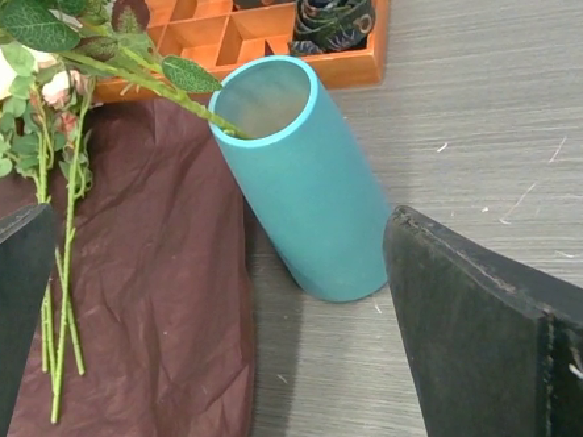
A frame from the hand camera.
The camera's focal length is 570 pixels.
**Question:** Is the teal vase narrow enough for gripper fingers that max out at 0.15 meters?
**Answer:** Yep.

**Question:** From the teal vase at (312, 188), in which camera directions and by how much does the black ribbon at (336, 11) lie? Left/right, up/down, forward/back please. (Unit: metres)
**Answer:** right by 0.055 / up by 0.159 / forward by 0.207

